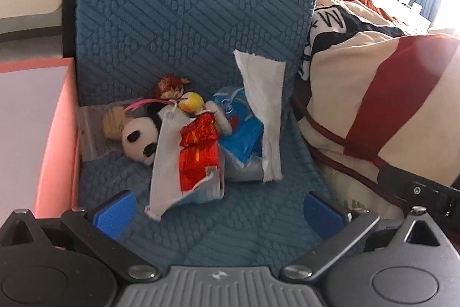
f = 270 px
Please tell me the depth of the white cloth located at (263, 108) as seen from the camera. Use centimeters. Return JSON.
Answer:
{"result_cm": 37.0}
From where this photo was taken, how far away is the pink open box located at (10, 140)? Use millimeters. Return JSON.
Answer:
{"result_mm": 286}
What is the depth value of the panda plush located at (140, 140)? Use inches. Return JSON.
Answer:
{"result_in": 13.1}
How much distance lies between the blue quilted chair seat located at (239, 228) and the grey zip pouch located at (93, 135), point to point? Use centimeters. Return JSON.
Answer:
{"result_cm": 24.3}
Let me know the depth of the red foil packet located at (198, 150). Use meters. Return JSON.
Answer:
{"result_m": 0.331}
